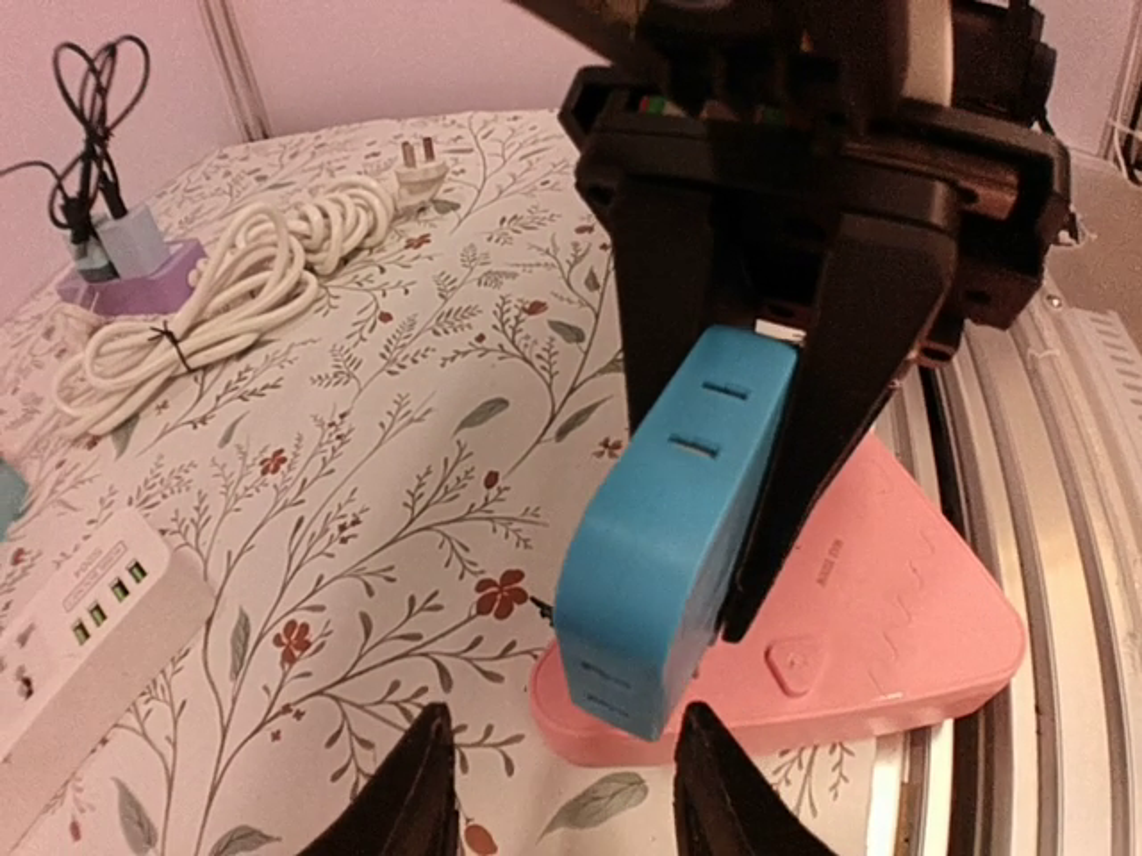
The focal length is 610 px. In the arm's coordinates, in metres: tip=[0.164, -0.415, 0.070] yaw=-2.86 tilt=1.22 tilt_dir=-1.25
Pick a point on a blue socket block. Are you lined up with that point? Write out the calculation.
Blue socket block: at (648, 569)
Going straight down, the gripper lands at: (591, 798)
Gap right in the image ≈ 0.014 m
Gap up in the image ≈ 0.008 m
Image right, in the arm's axes = (cos(yaw), sin(yaw)) = (cos(-2.86), sin(-2.86)) = (-0.961, -0.278)
Image up, in the arm's axes = (-sin(yaw), cos(yaw)) = (0.278, -0.961)
Move = gap right * image right + gap up * image up = 0.014 * (-0.961, -0.278) + 0.008 * (0.278, -0.961) = (-0.011, -0.012) m
New position = tip + move = (0.164, -0.415) + (-0.011, -0.012) = (0.153, -0.427) m
Length of the move = sqrt((-0.011)^2 + (-0.012)^2) = 0.016 m
Lined up (within 0.02 m)? 0.016 < 0.02, so yes
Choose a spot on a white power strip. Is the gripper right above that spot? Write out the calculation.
White power strip: at (129, 601)
Going straight down, the gripper lands at: (591, 798)
Gap right in the image ≈ -0.150 m
Gap up in the image ≈ 0.041 m
Image right, in the arm's axes = (cos(yaw), sin(yaw)) = (cos(-2.86), sin(-2.86)) = (-0.961, -0.278)
Image up, in the arm's axes = (-sin(yaw), cos(yaw)) = (0.278, -0.961)
Move = gap right * image right + gap up * image up = -0.150 * (-0.961, -0.278) + 0.041 * (0.278, -0.961) = (0.156, 0.002) m
New position = tip + move = (0.164, -0.415) + (0.156, 0.002) = (0.320, -0.413) m
Length of the move = sqrt(0.156^2 + 0.002^2) = 0.156 m
Lined up (within 0.02 m)? 0.156 >= 0.02, so no
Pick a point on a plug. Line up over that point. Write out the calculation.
Plug: at (418, 182)
Going straight down, the gripper lands at: (591, 798)
Gap right in the image ≈ -0.103 m
Gap up in the image ≈ 0.344 m
Image right, in the arm's axes = (cos(yaw), sin(yaw)) = (cos(-2.86), sin(-2.86)) = (-0.961, -0.278)
Image up, in the arm's axes = (-sin(yaw), cos(yaw)) = (0.278, -0.961)
Move = gap right * image right + gap up * image up = -0.103 * (-0.961, -0.278) + 0.344 * (0.278, -0.961) = (0.195, -0.302) m
New position = tip + move = (0.164, -0.415) + (0.195, -0.302) = (0.359, -0.717) m
Length of the move = sqrt(0.195^2 + (-0.302)^2) = 0.359 m
Lined up before the move (within 0.02 m)? 0.359 >= 0.02, so no
